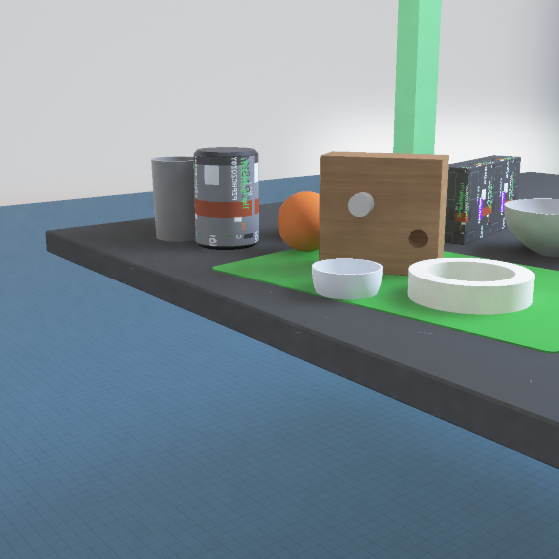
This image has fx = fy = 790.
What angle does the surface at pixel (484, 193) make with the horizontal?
about 90 degrees
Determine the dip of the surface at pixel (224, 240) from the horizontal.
about 90 degrees
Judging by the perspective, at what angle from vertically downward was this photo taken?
about 76 degrees
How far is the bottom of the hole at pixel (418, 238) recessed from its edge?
about 0.6 inches
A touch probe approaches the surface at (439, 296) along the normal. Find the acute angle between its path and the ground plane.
about 0 degrees
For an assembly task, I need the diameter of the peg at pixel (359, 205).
about 0.9 inches
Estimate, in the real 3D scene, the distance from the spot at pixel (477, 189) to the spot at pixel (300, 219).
about 9.1 inches
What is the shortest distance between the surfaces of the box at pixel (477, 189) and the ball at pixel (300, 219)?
about 5.2 inches
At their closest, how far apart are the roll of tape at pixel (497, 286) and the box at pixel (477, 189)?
about 7.1 inches
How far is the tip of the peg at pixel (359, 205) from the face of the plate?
about 0.7 inches
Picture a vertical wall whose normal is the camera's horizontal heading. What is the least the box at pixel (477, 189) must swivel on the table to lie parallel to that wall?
about 53 degrees
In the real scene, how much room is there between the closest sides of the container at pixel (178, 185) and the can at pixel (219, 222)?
about 0.3 inches
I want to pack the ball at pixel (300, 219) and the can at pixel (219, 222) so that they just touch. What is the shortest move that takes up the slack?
about 1.3 inches
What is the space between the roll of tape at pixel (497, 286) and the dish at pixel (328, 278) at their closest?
about 0.9 inches
